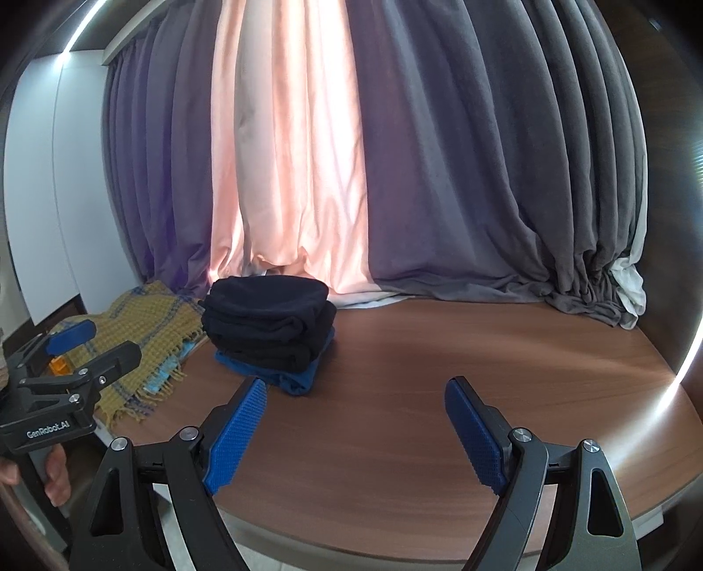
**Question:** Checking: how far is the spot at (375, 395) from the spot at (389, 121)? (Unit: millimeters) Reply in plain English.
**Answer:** Straight line: 553 mm.

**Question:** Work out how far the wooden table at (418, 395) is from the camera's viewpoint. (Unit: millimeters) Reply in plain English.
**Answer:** The depth is 432 mm.

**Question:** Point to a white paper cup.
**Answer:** I can't find the white paper cup in this picture.

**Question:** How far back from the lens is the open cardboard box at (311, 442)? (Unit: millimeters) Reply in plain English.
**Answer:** I don't see the open cardboard box anywhere in the frame.

